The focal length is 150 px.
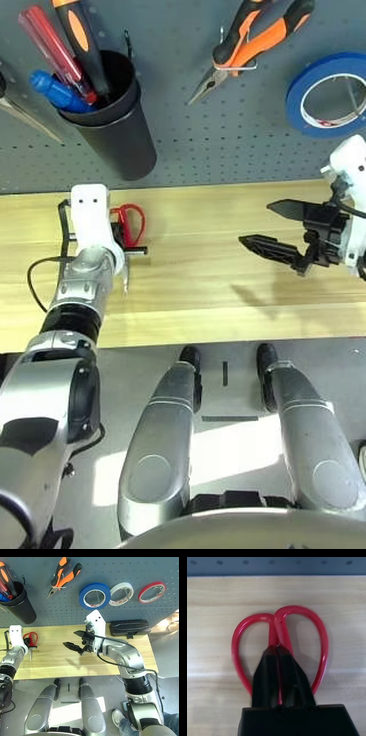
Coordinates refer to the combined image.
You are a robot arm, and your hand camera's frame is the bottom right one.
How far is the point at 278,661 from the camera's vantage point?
10.3cm

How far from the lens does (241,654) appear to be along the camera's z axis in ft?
0.496

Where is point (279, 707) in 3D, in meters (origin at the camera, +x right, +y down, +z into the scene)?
(0.002, 0.027, 0.065)

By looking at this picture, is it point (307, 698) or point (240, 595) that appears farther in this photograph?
point (240, 595)

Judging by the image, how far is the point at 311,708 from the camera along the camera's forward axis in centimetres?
6.6

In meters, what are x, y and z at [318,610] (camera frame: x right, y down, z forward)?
(0.044, -0.038, 0.156)

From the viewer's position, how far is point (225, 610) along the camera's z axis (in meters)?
0.155

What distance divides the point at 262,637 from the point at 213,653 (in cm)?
5.6

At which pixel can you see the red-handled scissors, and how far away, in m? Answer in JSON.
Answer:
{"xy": [279, 643], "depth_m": 0.128}

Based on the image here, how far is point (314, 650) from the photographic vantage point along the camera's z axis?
0.492 ft

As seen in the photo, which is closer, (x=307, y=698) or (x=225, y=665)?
(x=307, y=698)

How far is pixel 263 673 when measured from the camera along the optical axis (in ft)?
0.298

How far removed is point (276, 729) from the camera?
0.056 metres

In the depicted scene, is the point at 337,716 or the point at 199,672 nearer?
the point at 337,716

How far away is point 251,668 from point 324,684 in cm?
7.5

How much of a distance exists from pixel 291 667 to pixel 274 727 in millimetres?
44

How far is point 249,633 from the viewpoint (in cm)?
14.6

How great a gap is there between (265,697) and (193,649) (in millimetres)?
114
